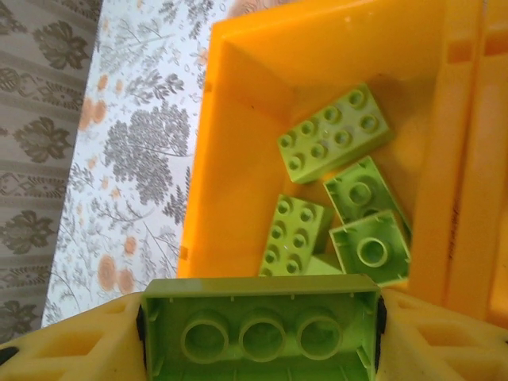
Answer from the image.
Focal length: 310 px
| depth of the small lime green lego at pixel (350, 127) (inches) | 7 |
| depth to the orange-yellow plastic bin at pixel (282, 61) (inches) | 7 |
